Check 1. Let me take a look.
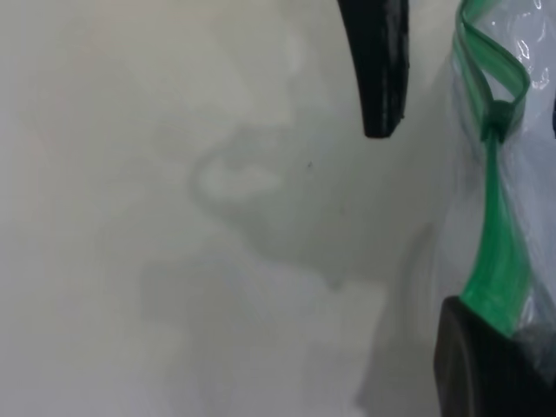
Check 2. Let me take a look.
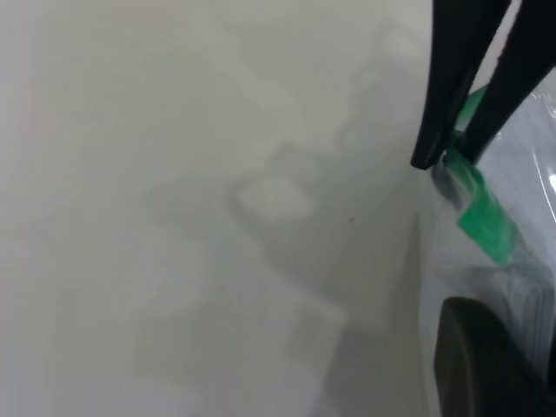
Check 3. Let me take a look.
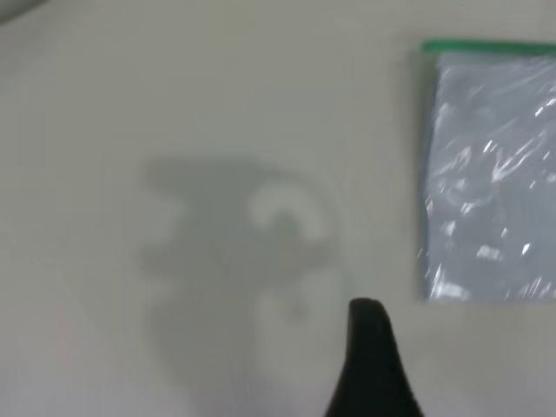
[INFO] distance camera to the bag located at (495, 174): 49 cm.
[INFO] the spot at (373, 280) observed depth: 49 cm.
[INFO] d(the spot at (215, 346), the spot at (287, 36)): 28 cm.
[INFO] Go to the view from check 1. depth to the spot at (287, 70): 32 cm.
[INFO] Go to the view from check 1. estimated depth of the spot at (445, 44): 31 cm.
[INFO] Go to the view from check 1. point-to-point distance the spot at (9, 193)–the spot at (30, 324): 8 cm.
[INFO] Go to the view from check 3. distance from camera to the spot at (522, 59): 50 cm.
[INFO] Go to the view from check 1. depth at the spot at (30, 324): 26 cm.
